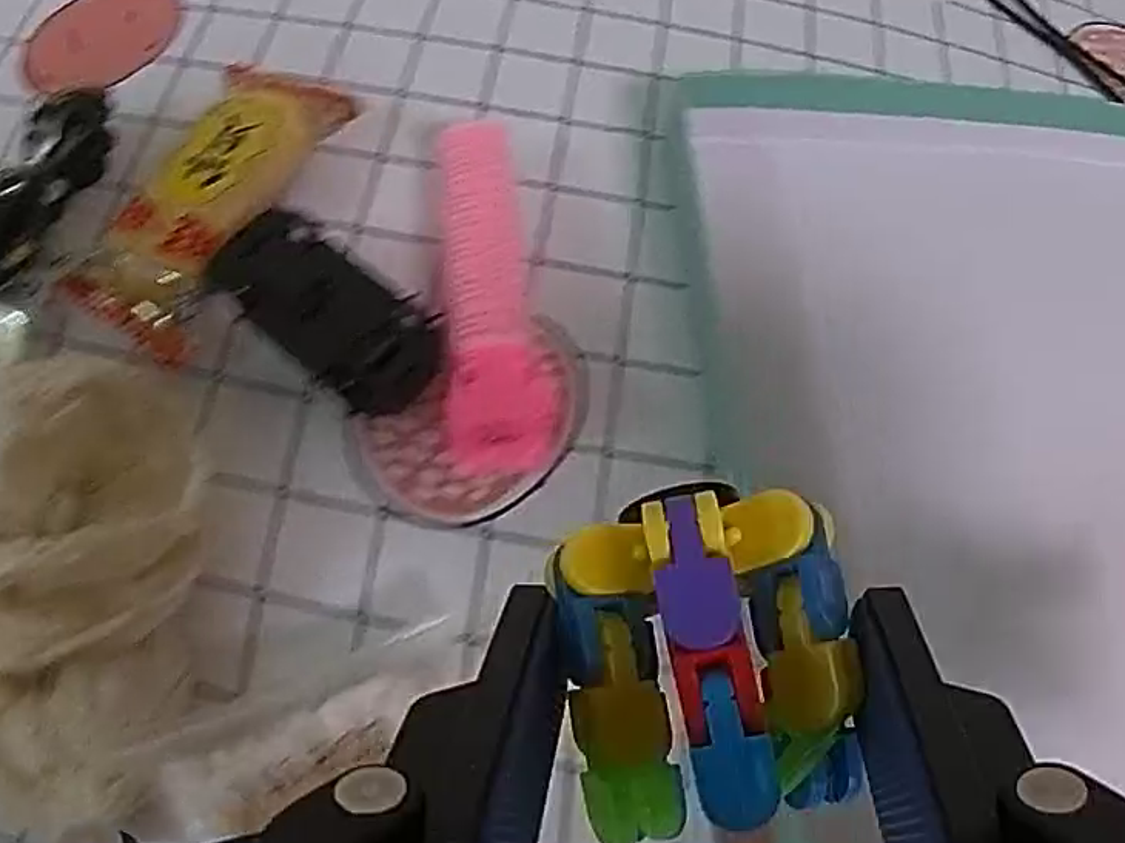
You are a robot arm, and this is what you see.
To push the pink hair roller closer to the multicoloured plastic block toy, which way in the camera image should the gripper shove it, left or right? Answer in JSON. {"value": "right"}
Suppose someone at the camera is told the yellow snack packet near [236, 157] is rightward of the pink hair roller. Were they told the truth? Answer in JSON. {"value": "no"}
Would pulling the multicoloured plastic block toy to the right bring it closer to the centre of the photo? Answer in JSON. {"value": "no"}
Is the horizontal gap from the yellow snack packet near [236, 157] to the right edge bigger than half the image width? Answer in JSON. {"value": "yes"}
